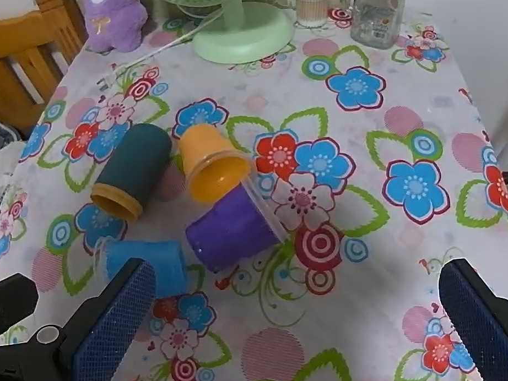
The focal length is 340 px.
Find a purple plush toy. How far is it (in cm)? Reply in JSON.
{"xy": [114, 10], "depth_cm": 48.4}
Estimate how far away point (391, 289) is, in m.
0.308
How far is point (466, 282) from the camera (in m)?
0.091
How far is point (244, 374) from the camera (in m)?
0.265
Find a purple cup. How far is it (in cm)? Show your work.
Position in the image: (240, 226)
Opposite edges: (214, 205), (250, 257)
Size in pixels = √((250 - 214)² + (257 - 205)²) = 63 px
Real size ≈ 5.7 cm
Distance from the camera = focal length · real size / size in pixels = 340 · 5.7 / 63 = 30.8 cm
